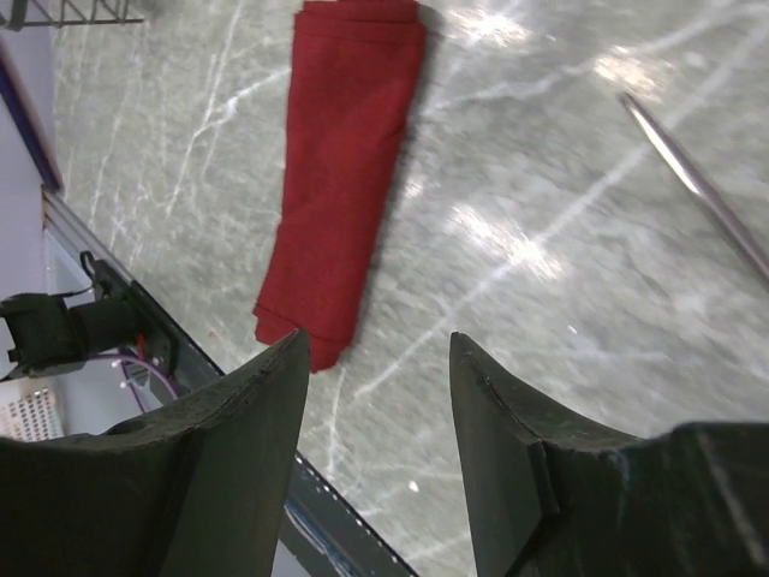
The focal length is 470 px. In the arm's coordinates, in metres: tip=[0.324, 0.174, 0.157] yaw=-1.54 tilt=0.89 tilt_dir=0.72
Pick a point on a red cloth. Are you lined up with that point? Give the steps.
Red cloth: at (358, 48)
Spot straight below the gripper: (548, 272)
Offset right in the image ~ -0.110 m
Offset up in the image ~ 0.123 m
Image right, in the arm's axes = (cos(yaw), sin(yaw)) = (cos(-1.54), sin(-1.54)) = (0.031, -1.000)
Image up, in the arm's axes = (-sin(yaw), cos(yaw)) = (1.000, 0.031)
Move = offset right * image right + offset up * image up = -0.110 * (0.031, -1.000) + 0.123 * (1.000, 0.031) = (0.120, 0.114) m
Target = tip + move = (0.324, 0.174) + (0.120, 0.114) = (0.444, 0.288) m
Length of the move = sqrt(0.120**2 + 0.114**2) = 0.166 m
Lined up (within 0.02 m)? 0.166 >= 0.02, so no
